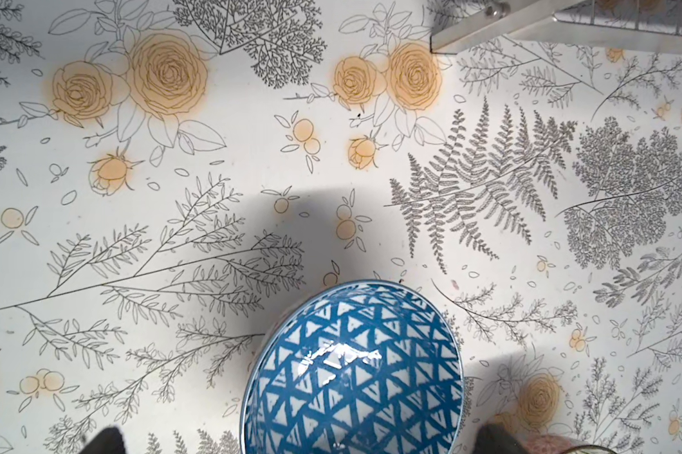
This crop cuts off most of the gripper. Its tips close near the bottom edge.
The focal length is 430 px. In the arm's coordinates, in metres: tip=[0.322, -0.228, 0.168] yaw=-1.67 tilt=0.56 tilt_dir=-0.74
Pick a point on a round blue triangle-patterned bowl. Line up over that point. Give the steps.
Round blue triangle-patterned bowl: pixel (355, 390)
Where the gripper would land: (199, 291)
Gap right in the picture ≈ 0.088 m
Gap up in the picture ≈ -0.060 m
Picture right, in the arm's axes = (cos(yaw), sin(yaw)) = (cos(-1.67), sin(-1.67)) = (-0.099, -0.995)
Picture up, in the arm's axes = (-sin(yaw), cos(yaw)) = (0.995, -0.099)
Move = gap right × picture right + gap up × picture up = 0.088 × (-0.099, -0.995) + (-0.060) × (0.995, -0.099) = (-0.068, -0.082) m
New position = tip + move = (0.322, -0.228) + (-0.068, -0.082) = (0.254, -0.310) m
Length of the move = √((-0.068)² + (-0.082)²) = 0.107 m
Lined up already (within 0.02 m)? 0.107 ≥ 0.02, so no
